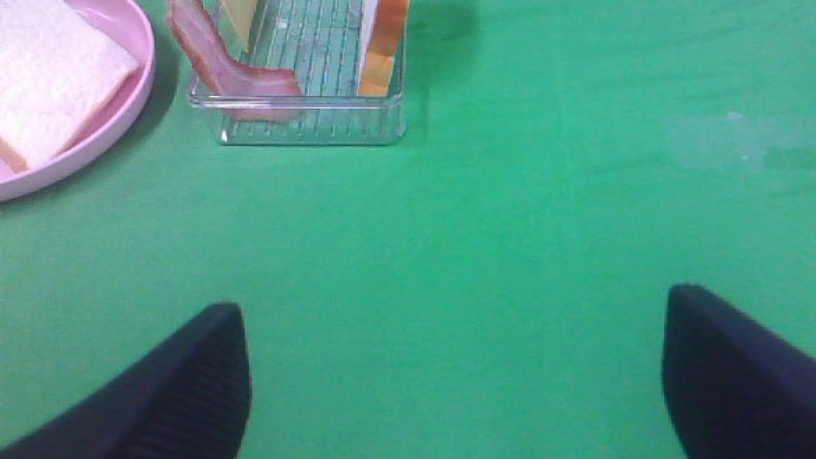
Suppose the bacon strip at (227, 75) is pushed on its right side, camera view. Does it slide toward the cheese slice at (63, 68)?
a: no b: yes
Answer:
b
To centre the bacon strip at (227, 75), which direction would be productive to pan, left or right?
a: right b: left
Answer:
b
